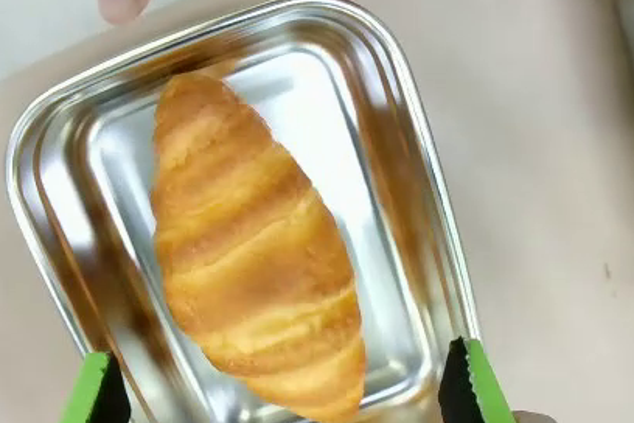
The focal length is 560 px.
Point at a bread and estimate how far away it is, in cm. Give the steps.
Position in the image: (255, 248)
Edges: (162, 274), (338, 230)
Apparent size = sqrt((338 - 162)**2 + (274 - 230)**2) = 181 px
Real size ~ 6.2 cm
Depth = focal length * real size / apparent size = 560 * 6.2 / 181 = 19.2 cm
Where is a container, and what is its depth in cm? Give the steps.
Position in the image: (62, 128)
Edges: (70, 334), (452, 211)
Apparent size = sqrt((452 - 70)**2 + (334 - 211)**2) = 401 px
Real size ~ 13.0 cm
Depth = focal length * real size / apparent size = 560 * 13.0 / 401 = 18.2 cm
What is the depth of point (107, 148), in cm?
21.4
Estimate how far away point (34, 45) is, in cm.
107.0
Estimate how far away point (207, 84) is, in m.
0.188
